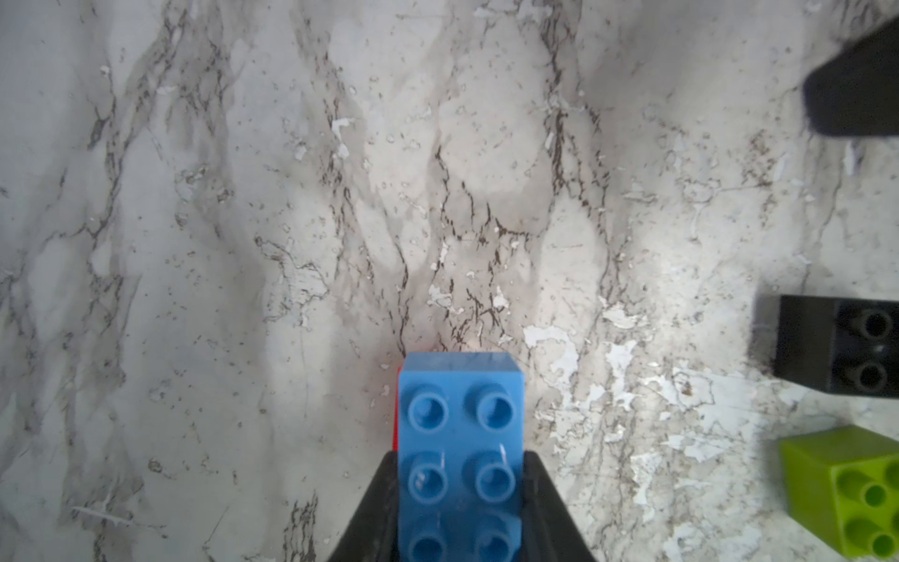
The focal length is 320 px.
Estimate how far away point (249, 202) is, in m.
0.138
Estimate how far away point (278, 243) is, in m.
0.138
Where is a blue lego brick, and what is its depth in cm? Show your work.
Location: (460, 428)
Edge pixels: (398, 457), (522, 457)
Span in pixels = 522 - 398 = 124 px
Real span: about 3.2 cm
Distance from the camera = focal length * real span / span in pixels = 320 * 3.2 / 124 = 8.3 cm
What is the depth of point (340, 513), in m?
0.141
